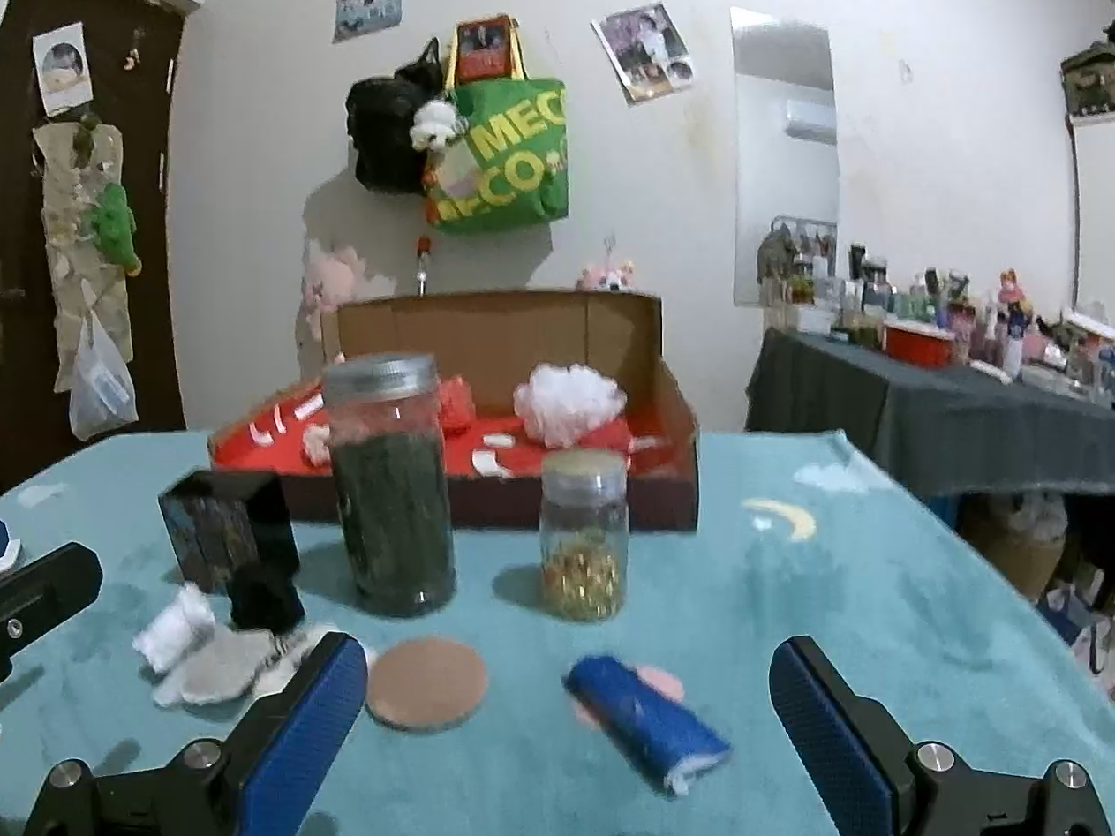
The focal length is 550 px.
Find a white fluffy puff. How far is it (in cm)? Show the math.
Location: (568, 402)
Endpoints: (523, 426), (604, 375)
Span in the image = √((604 - 523)² + (426 - 375)²) = 96 px
Real span ≈ 8.9 cm
Distance = focal length · real span / span in the image = 550 · 8.9 / 96 = 51.0 cm
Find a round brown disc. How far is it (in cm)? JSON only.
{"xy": [426, 683], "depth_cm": 21.1}
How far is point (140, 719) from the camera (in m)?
0.175
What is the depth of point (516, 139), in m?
1.026
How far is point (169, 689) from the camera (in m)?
0.187
